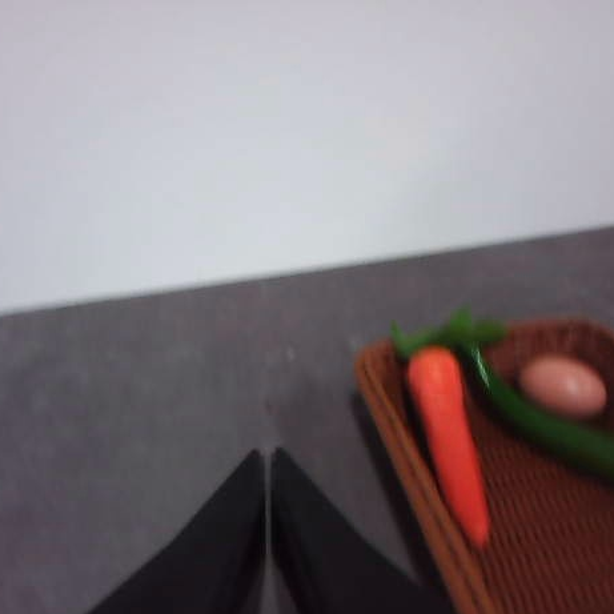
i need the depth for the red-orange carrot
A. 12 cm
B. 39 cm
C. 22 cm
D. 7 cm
B. 39 cm
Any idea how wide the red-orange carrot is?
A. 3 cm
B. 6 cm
A. 3 cm
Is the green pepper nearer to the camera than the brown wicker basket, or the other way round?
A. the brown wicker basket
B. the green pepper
A. the brown wicker basket
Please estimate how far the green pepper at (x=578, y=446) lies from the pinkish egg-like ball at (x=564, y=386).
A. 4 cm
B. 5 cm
B. 5 cm
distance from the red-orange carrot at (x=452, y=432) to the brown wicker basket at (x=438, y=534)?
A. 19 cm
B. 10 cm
B. 10 cm
